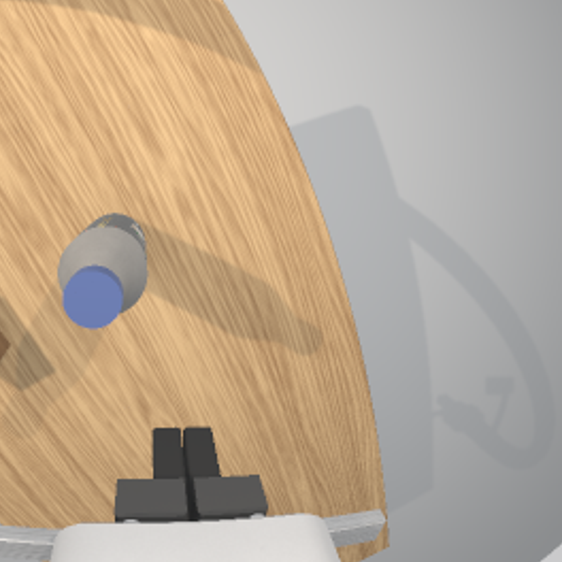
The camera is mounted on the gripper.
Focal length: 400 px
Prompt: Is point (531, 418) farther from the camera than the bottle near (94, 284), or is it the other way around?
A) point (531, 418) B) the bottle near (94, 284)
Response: A)

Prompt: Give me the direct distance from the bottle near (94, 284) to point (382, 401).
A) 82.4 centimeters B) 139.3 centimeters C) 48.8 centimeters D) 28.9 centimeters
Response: B)

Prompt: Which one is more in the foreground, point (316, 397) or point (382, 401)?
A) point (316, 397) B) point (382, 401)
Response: A)

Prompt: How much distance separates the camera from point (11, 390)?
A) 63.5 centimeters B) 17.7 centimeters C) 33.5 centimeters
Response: C)

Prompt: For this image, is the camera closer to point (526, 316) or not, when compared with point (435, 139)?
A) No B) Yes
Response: A)

